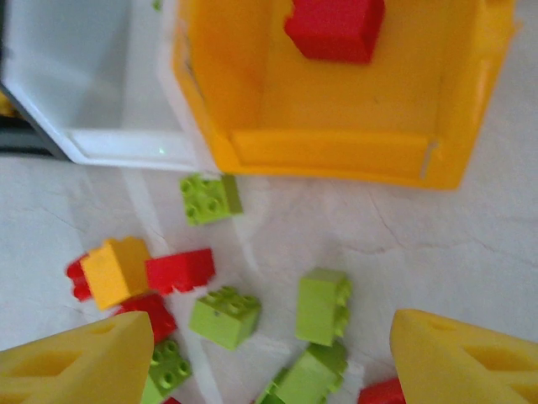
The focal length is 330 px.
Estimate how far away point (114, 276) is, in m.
0.219
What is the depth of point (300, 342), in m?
0.201
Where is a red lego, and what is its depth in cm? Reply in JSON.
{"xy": [335, 26], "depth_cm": 15.7}
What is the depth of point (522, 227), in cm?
15.8
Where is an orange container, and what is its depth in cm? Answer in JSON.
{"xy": [337, 157], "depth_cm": 15.4}
